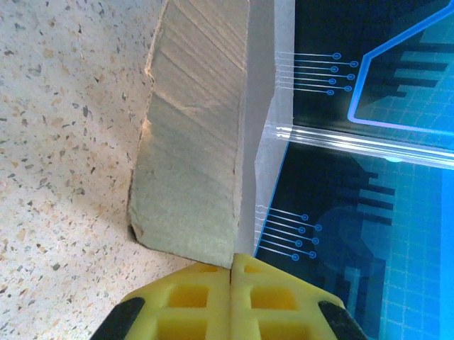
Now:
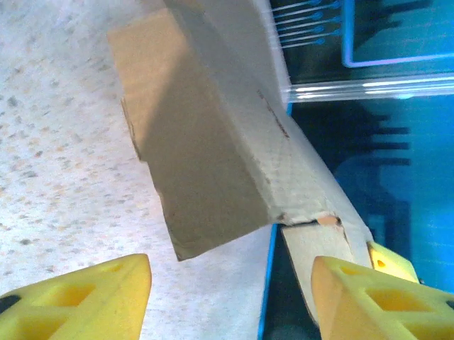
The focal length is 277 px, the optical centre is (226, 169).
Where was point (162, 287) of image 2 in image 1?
hidden
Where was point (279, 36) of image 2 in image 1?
[293, 78]
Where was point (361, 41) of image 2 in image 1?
[368, 101]
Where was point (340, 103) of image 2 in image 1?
[334, 152]
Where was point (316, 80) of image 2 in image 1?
[317, 126]
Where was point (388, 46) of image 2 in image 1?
[389, 111]
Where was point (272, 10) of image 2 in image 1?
[294, 54]
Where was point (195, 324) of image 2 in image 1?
out of view
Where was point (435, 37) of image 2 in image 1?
[431, 114]
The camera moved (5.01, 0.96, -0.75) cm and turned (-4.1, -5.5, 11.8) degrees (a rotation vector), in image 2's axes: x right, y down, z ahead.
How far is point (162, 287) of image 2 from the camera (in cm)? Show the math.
In image 1: hidden, so can't triangulate
Estimated depth ≈ 26.3 cm
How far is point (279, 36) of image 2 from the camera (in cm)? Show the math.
In image 1: (293, 78)
Lens distortion: small
Corrected for the turn = (293, 78) rotated by (4.1, 5.5, -11.8) degrees = (301, 38)
Shift in x = 301 - 279 = 22 px
Pixels from centre = 301 - 226 = 75 px
Depth = (focal length · move right - pixels from centre · move ahead) / shift = (277 · 5.01 - 75 · (-0.75)) / 22 = (1387.77 - (-56.25)) / 22 = 1444.02 / 22 = 65.6 cm
